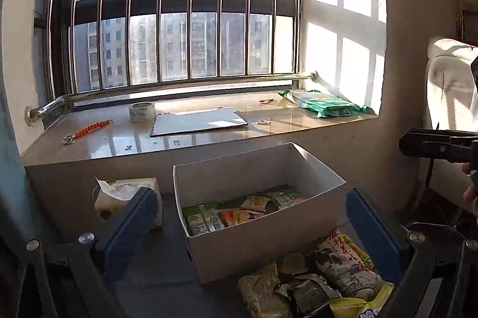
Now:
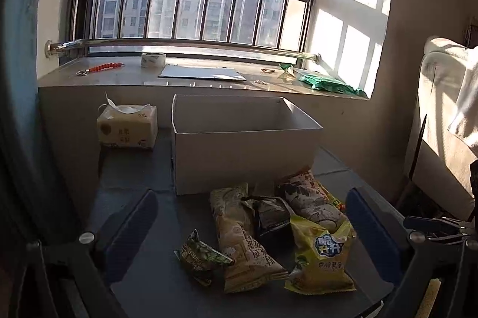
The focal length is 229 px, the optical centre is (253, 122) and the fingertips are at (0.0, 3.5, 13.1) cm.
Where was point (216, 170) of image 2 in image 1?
[239, 256]
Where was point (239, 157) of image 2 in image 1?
[262, 239]
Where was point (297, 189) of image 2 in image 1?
[329, 258]
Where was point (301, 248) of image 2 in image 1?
out of view
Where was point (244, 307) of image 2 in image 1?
out of view
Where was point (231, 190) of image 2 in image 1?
[261, 278]
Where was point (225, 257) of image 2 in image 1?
out of view
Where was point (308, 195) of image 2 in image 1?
[341, 264]
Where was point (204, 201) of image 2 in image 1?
[233, 288]
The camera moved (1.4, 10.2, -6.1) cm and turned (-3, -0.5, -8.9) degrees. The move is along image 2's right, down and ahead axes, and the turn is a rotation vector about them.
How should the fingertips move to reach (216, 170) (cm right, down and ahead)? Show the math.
Same point in image 1: (239, 256)
Lens distortion: too large to triangulate
Depth by eye ≈ 37.7 cm
Right of the camera ≈ -6.3 cm
Down from the camera ≈ 8.0 cm
From the fingertips = (right, down, depth) − fingertips = (-6.3, 8.0, 37.7) − (0.0, 3.5, 13.1) = (-6.3, 4.5, 24.6) cm
If I closed now, would that point be between the fingertips? no
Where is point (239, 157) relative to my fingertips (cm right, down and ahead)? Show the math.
Same point in image 1: (262, 239)
Lens distortion: too large to triangulate
Depth by eye ≈ 38.6 cm
Right of the camera = (x − centre x) × depth / focal length = (239 − 253) × 38.6 / 229 = -2.4 cm
Down from the camera = (y − centre y) × depth / focal length = (157 − 122) × 38.6 / 229 = 5.9 cm
From the fingertips = (right, down, depth) − fingertips = (-2.4, 5.9, 38.6) − (0.0, 3.5, 13.1) = (-2.4, 2.4, 25.5) cm
If I closed now, would that point be between the fingertips? no
